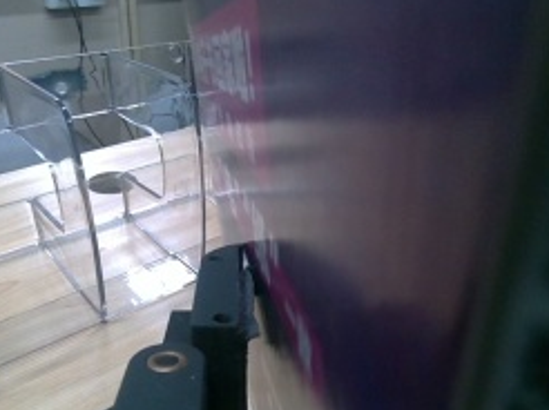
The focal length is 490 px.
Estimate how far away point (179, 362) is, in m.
0.077
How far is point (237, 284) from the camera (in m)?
0.101
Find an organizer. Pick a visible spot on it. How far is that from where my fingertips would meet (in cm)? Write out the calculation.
Where the fingertips would meet: pixel (273, 290), depth ≈ 11.4 cm
Organizer: pixel (43, 148), depth ≈ 30.3 cm
Ahead = object depth - fingertip depth = 30.3 - 11.4 = 18.9 cm
Right of the fingertips ≈ -12.8 cm
Down from the fingertips ≈ -7.7 cm
Distance = sqrt(ahead^2 + right^2 + down^2) = sqrt(18.9^2 + (-12.8)^2 + (-7.7)^2) = 24.1 cm
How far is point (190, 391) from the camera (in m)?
0.070
